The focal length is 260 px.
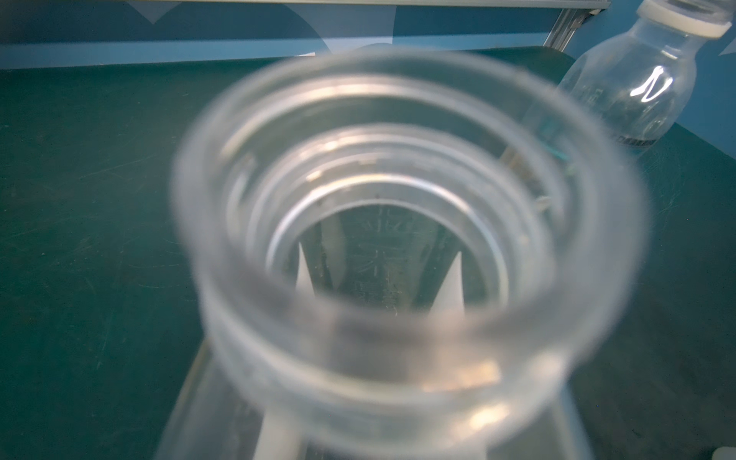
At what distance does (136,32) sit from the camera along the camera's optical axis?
1.035 ft

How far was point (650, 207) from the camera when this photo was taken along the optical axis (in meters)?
0.275

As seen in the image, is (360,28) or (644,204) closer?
(644,204)

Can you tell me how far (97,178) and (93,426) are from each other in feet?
0.588

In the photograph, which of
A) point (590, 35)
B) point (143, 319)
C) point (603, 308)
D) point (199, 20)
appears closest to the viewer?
point (143, 319)

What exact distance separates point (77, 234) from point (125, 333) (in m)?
0.090

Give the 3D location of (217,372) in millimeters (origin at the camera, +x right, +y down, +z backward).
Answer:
(-84, 70, -148)

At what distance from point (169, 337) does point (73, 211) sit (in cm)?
13.2

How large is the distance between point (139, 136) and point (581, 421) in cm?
40.8

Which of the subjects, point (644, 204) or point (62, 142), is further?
point (644, 204)

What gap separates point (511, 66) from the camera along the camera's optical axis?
43.2cm

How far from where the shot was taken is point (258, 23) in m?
0.354

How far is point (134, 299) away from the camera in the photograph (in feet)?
0.548

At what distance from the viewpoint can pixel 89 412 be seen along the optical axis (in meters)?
0.135

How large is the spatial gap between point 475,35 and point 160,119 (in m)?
0.518

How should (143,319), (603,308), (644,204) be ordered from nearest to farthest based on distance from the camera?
(143,319) < (603,308) < (644,204)

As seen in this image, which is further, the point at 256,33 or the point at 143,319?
the point at 256,33

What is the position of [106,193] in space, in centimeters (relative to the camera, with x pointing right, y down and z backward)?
(-20.7, -3.8, -20.6)

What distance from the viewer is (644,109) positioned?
0.135 meters

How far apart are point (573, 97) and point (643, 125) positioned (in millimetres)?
47

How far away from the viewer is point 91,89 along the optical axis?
0.271m

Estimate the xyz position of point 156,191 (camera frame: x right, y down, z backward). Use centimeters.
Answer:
(-17.2, -4.0, -21.2)

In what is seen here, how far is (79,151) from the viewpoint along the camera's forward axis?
0.741 feet
